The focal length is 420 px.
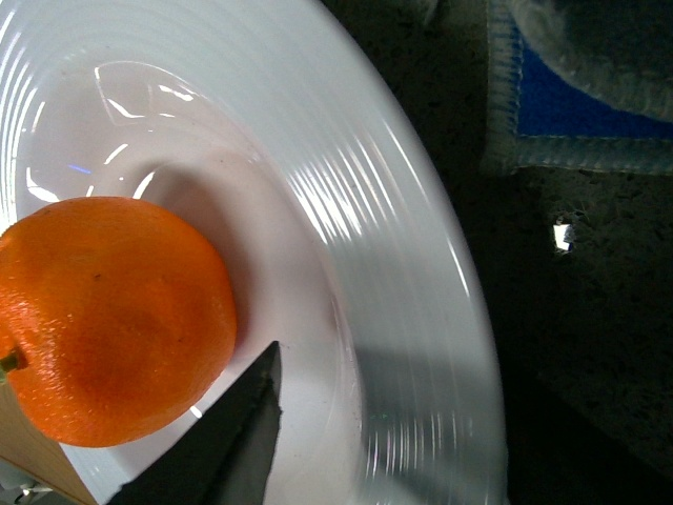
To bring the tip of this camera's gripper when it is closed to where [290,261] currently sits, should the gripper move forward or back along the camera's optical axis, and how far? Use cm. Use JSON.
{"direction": "forward", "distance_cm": 2.2}

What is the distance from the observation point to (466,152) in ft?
0.303

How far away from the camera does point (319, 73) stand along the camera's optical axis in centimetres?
7.0

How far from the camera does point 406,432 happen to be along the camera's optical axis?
0.082m

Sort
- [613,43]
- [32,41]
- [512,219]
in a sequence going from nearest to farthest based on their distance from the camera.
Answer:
1. [613,43]
2. [512,219]
3. [32,41]

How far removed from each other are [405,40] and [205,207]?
0.259ft

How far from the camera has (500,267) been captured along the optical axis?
0.316 feet

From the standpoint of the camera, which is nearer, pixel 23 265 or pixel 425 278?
pixel 425 278

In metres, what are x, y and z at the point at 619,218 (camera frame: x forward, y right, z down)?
(0.081, 0.055, -0.008)

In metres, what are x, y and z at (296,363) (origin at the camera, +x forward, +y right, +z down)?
(0.133, -0.013, 0.034)

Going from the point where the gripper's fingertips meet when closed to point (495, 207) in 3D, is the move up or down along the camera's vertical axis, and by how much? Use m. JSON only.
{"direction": "up", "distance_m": 0.034}

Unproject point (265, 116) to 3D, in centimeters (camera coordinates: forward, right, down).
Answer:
(7.9, -1.4, -2.7)

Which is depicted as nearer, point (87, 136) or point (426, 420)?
point (426, 420)

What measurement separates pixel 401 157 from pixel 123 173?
0.397 feet

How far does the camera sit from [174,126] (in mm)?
126

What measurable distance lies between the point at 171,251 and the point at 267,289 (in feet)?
0.100

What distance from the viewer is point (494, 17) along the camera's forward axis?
0.077 metres

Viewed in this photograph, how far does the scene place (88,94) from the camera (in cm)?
12.6

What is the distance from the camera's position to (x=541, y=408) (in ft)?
0.251

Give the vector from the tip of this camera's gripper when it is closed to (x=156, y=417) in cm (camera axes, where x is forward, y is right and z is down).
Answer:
(1.4, -5.8, 2.1)

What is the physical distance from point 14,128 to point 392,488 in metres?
0.164

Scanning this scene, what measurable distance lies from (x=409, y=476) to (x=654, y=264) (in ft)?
0.208

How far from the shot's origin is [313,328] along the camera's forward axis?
0.409 feet

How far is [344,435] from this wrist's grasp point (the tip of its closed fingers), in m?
0.039

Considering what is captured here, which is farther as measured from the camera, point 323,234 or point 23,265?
point 23,265

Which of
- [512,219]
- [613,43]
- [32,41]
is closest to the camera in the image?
[613,43]
